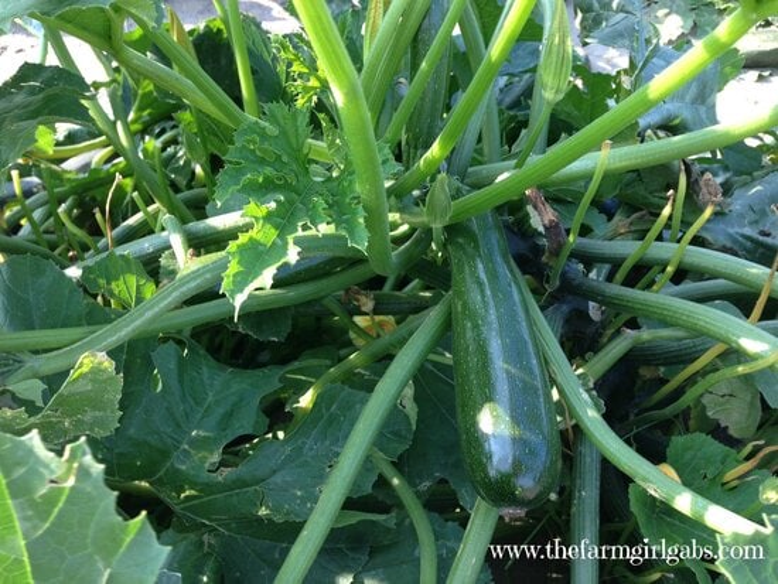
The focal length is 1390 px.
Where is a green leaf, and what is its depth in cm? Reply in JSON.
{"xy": [294, 464], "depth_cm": 110.5}
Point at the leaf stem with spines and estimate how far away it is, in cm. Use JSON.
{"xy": [601, 123], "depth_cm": 101.4}
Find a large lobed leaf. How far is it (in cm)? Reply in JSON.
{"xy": [280, 198], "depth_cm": 99.5}
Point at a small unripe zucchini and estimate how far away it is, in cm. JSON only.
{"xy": [498, 374], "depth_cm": 108.9}
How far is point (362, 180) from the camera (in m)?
1.00
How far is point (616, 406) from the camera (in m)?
1.29
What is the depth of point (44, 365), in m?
1.06
